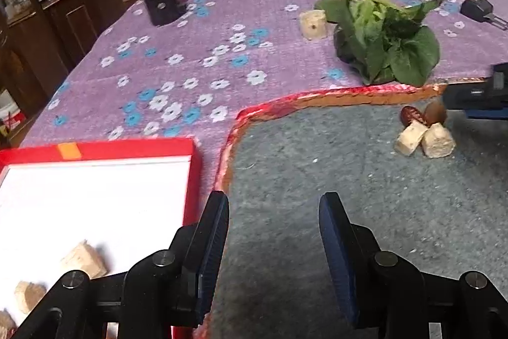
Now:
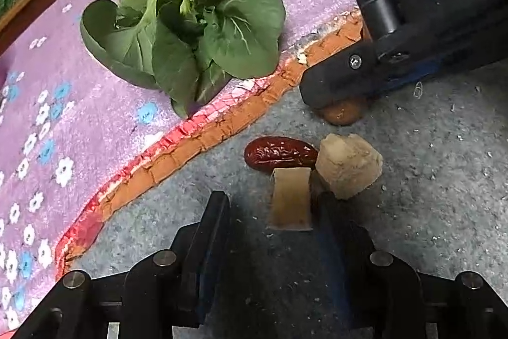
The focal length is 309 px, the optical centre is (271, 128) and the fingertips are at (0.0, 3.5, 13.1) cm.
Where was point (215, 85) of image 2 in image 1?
[386, 78]
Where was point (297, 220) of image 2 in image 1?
[407, 151]
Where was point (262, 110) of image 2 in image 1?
[407, 101]
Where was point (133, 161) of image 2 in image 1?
[328, 90]
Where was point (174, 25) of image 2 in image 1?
[373, 36]
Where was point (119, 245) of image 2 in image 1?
[306, 122]
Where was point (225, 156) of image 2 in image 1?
[382, 111]
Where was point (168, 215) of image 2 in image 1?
[343, 121]
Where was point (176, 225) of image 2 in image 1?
[346, 127]
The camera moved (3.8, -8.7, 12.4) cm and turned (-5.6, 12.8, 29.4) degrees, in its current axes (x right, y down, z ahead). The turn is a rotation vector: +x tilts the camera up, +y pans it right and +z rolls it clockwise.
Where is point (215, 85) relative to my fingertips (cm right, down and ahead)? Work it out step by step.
Match in image 1: (386, 78)
Lens distortion: too large to triangulate
Depth by eye: about 17.8 cm
Right of the camera = (x - centre x) * depth / focal length = (215 - 271) * 17.8 / 309 = -3.2 cm
Down from the camera = (y - centre y) * depth / focal length = (85 - 128) * 17.8 / 309 = -2.5 cm
From the fingertips = (right, down, depth) - fingertips = (-3.2, -2.5, 17.8) - (0.0, 3.5, 13.1) = (-3.2, -6.0, 4.7) cm
Between the fingers? no
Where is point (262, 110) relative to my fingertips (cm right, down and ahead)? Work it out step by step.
Match in image 1: (407, 101)
Lens distortion: too large to triangulate
Depth by eye: about 16.0 cm
Right of the camera = (x - centre x) * depth / focal length = (262 - 271) * 16.0 / 309 = -0.5 cm
Down from the camera = (y - centre y) * depth / focal length = (110 - 128) * 16.0 / 309 = -0.9 cm
From the fingertips = (right, down, depth) - fingertips = (-0.5, -0.9, 16.0) - (0.0, 3.5, 13.1) = (-0.5, -4.4, 2.9) cm
Between the fingers? no
